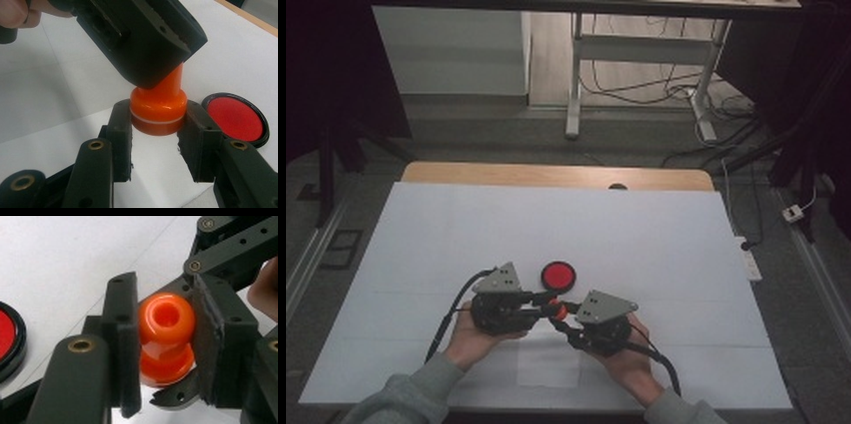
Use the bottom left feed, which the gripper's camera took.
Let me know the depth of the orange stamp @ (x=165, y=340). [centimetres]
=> Estimated at 10 centimetres.
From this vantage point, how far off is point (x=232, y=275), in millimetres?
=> 144 millimetres.
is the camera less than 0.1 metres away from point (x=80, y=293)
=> no
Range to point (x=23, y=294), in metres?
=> Roughly 0.24 metres from the viewpoint.
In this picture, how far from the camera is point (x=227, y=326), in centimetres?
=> Roughly 8 centimetres.
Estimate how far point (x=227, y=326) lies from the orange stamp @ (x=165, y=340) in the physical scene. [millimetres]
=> Approximately 25 millimetres.
